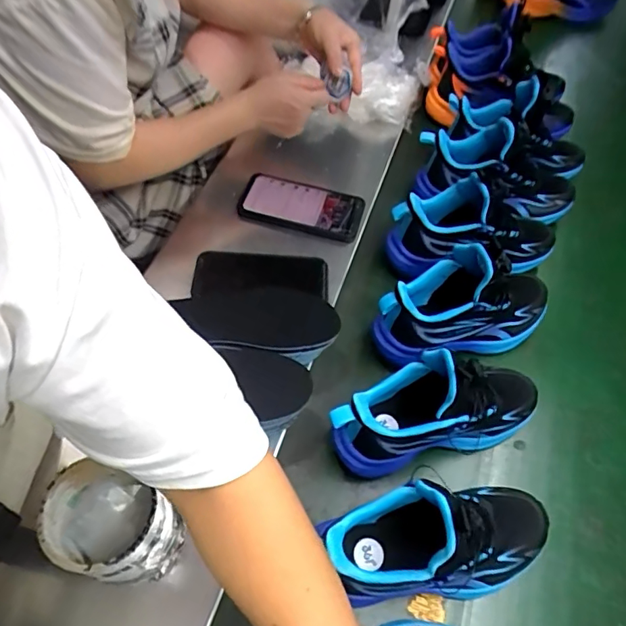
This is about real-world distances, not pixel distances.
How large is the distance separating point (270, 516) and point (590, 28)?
4.410ft

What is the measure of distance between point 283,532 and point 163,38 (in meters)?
0.531

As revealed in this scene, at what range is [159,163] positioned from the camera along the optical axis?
0.702 meters

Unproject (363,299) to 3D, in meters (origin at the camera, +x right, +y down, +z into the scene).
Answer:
(0.066, -0.018, 0.655)

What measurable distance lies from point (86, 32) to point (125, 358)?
0.374 meters

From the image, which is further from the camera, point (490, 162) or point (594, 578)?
point (490, 162)

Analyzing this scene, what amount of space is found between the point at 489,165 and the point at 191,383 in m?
0.553

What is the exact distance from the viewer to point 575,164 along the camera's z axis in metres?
0.770

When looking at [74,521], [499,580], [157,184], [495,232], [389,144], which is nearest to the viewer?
[74,521]

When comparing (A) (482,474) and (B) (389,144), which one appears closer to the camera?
(A) (482,474)

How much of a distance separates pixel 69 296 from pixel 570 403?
0.562 meters

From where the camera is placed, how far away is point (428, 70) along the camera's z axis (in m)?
0.867

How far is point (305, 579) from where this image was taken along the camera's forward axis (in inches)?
10.28

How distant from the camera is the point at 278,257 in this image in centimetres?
64.3

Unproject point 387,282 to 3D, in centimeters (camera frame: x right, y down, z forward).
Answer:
(9.8, -3.9, 65.3)

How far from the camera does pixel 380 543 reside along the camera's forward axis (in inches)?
17.95

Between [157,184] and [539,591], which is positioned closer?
[539,591]

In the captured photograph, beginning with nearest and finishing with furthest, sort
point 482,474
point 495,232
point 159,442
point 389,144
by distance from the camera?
point 159,442 → point 482,474 → point 495,232 → point 389,144

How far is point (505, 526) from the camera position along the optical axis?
0.451 metres

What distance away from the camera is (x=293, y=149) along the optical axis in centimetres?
76.3

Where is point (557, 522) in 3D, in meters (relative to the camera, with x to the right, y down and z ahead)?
(0.250, 0.215, 0.510)

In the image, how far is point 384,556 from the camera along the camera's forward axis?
0.457 m

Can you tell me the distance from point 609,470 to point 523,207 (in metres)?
0.367
